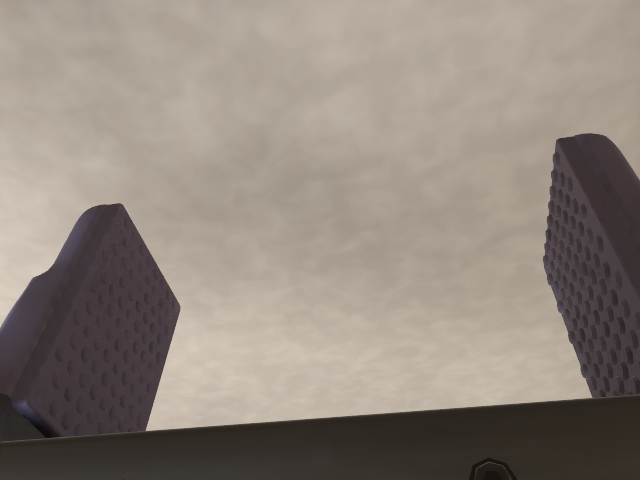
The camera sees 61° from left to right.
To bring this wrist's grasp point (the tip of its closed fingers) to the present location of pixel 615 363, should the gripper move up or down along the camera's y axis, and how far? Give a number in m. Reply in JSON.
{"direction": "down", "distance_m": 0.022}

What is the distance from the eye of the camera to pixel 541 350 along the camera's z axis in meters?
1.078

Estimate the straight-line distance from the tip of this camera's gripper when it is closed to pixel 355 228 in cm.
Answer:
65.5

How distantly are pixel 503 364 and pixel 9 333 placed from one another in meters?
1.124

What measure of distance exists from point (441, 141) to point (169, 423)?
90.9 centimetres

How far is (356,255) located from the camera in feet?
2.722

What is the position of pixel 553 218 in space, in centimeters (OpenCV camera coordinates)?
(5.1, -0.5, 12.1)

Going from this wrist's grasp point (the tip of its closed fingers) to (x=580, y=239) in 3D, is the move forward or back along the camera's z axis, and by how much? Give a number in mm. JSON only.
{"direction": "back", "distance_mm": 28}

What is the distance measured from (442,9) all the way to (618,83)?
0.238 m

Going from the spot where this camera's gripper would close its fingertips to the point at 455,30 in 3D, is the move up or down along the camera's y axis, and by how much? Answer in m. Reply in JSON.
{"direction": "up", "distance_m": 0.216}

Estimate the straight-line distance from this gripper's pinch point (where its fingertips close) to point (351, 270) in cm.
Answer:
72.8

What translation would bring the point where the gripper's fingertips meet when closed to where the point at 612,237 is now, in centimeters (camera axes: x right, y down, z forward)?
(4.2, 0.1, -4.3)

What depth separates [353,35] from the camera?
0.566m

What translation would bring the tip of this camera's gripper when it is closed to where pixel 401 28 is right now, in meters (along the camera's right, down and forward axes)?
(0.079, -0.216, 0.432)

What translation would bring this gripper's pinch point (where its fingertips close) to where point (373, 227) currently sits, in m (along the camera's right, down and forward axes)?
(0.072, -0.017, 0.654)

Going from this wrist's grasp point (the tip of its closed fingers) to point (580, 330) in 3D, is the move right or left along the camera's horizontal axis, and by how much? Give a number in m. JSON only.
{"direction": "right", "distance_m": 0.047}

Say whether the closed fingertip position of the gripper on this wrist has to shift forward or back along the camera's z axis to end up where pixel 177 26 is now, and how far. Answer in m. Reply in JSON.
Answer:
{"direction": "forward", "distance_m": 0.417}

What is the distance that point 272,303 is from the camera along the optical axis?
910mm

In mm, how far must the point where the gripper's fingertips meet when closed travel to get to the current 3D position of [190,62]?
505

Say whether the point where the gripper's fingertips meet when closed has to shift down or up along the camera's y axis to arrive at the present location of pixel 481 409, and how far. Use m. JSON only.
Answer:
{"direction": "down", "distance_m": 0.021}
